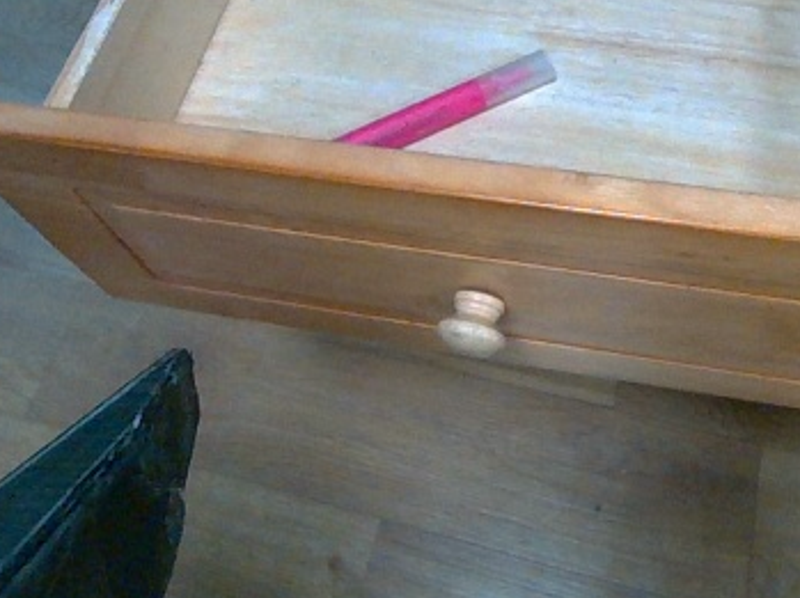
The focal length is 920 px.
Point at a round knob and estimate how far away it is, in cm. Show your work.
Location: (471, 335)
Edges: (472, 292), (472, 356)
Size in pixels = 356 - 292 = 64 px
Physical size ~ 2.2 cm
Distance from the camera = focal length * physical size / size in pixels = 920 * 2.2 / 64 = 31.6 cm
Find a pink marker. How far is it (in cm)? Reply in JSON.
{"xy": [532, 72], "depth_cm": 41.3}
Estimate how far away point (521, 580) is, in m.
0.586
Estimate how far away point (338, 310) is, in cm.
37.6
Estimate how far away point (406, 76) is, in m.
0.431
